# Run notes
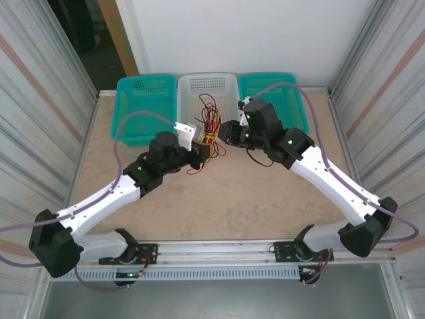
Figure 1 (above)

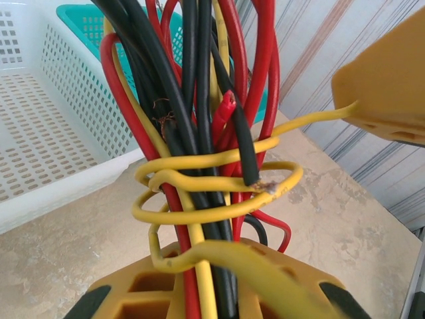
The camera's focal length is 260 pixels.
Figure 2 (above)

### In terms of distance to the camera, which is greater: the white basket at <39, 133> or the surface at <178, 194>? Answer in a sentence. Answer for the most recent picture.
In terms of distance to the camera, between the white basket at <39, 133> and the surface at <178, 194> the larger belongs to the white basket at <39, 133>.

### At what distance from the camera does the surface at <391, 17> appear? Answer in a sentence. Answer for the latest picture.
Along the camera's viewing axis, the surface at <391, 17> is 52.1 cm out.

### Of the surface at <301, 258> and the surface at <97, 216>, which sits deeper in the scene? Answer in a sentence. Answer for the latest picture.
Between the surface at <97, 216> and the surface at <301, 258>, the one that lies farther from the camera is the surface at <301, 258>.

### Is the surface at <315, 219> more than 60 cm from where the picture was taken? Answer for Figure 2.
No.

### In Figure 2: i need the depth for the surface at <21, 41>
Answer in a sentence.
The surface at <21, 41> is at a depth of 42.0 cm.

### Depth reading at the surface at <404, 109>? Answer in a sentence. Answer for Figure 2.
Relative to the camera, the surface at <404, 109> sits at a depth of 5.9 cm.

